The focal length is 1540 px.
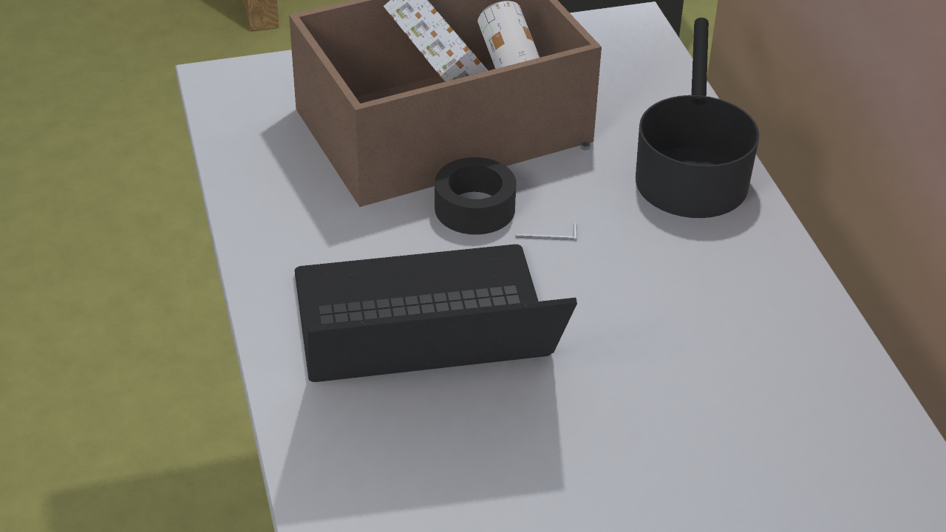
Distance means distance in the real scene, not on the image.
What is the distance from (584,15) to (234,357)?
3.383 feet

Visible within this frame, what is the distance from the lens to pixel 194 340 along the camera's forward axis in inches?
122.97

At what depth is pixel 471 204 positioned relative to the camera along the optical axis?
2.128m

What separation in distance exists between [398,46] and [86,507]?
1.064m

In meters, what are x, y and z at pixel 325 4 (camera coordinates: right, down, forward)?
(-0.391, -0.695, 4.081)

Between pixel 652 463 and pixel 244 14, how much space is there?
8.224 feet

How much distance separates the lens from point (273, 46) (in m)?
3.927

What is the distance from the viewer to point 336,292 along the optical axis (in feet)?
6.701

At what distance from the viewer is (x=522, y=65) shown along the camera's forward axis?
85.37 inches

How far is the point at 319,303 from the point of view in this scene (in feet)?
6.646

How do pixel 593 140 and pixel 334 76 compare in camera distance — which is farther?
pixel 593 140

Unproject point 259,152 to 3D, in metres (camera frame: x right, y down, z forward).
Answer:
(-0.317, -0.169, 2.287)

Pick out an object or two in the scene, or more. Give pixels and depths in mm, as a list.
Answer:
- hex key (550, 237): 2146 mm
- pot (697, 142): 2300 mm

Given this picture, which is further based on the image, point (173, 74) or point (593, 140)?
point (173, 74)

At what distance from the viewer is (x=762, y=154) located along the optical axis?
2588 mm

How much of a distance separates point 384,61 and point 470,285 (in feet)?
1.588

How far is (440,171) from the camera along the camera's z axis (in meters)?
2.181

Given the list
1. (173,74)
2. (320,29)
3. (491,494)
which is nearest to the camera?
(491,494)
